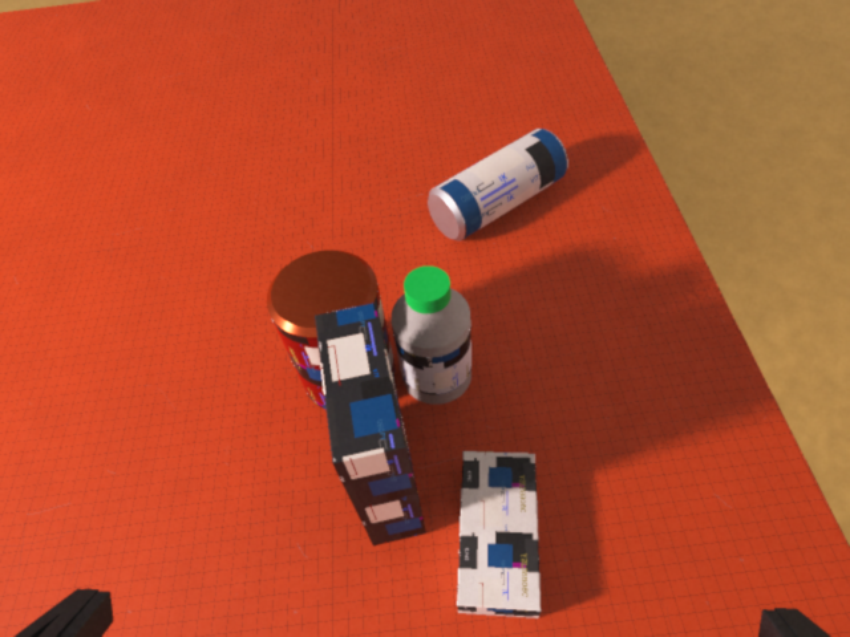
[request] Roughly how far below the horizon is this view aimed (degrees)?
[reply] 53
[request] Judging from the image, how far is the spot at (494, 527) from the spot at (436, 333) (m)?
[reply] 0.128
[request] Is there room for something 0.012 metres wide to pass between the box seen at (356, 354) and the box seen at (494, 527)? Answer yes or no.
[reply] yes
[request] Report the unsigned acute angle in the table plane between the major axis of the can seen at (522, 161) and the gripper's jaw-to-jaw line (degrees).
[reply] 39
